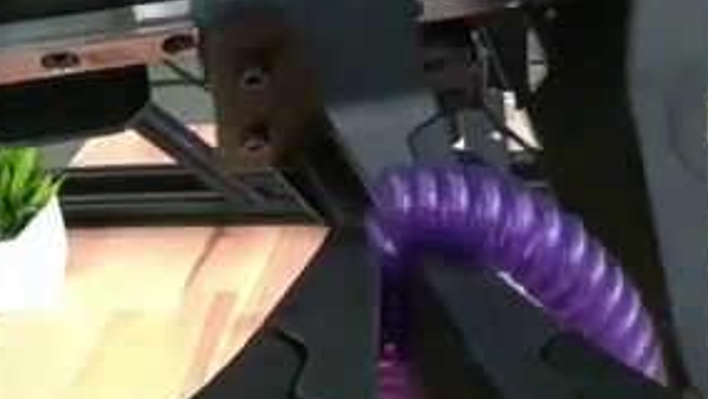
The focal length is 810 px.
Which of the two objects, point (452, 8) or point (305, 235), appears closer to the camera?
point (452, 8)

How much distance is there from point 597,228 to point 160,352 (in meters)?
0.443

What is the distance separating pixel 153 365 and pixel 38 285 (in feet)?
0.417

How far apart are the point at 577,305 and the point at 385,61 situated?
4.6 cm

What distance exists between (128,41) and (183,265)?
19.70 inches

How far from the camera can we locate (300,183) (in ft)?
0.504

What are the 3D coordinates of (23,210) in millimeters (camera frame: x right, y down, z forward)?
(-231, 7, 555)

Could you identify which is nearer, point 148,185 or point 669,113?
point 669,113

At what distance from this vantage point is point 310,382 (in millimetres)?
65

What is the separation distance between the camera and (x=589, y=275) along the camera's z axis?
10.3 centimetres

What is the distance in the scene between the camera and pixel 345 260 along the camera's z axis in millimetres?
93

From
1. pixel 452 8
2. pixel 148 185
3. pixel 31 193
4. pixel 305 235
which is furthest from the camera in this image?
pixel 148 185

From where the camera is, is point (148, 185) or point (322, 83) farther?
point (148, 185)

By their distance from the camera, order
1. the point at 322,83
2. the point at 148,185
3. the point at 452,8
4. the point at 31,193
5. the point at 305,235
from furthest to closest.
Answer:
the point at 148,185
the point at 305,235
the point at 31,193
the point at 452,8
the point at 322,83

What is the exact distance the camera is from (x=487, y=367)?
0.224 ft

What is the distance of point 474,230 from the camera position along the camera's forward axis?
9.9 cm

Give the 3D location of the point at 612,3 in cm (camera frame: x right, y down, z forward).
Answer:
(4.2, -3.2, 13.2)

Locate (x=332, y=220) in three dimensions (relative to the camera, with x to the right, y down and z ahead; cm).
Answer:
(-0.4, 0.3, 14.8)

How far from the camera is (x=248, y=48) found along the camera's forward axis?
12.0 cm

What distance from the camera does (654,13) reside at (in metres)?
0.127

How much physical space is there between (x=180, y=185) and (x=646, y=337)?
62.4cm

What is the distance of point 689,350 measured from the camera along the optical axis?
0.399 feet
